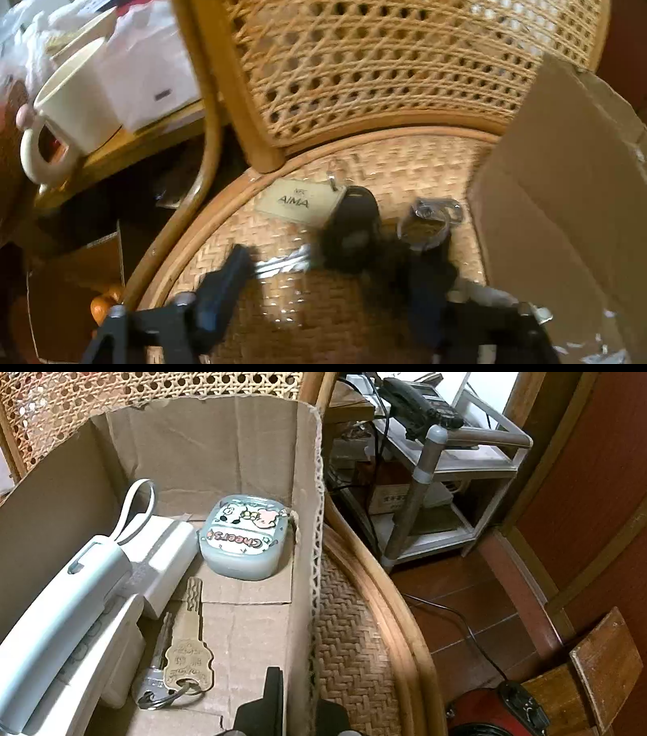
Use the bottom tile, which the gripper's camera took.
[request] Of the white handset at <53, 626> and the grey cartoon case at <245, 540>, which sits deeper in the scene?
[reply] The grey cartoon case is deeper.
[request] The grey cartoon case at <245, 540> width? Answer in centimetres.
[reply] About 6.0cm.
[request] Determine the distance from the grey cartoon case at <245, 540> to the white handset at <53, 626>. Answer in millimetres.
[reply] It comes to 125mm.
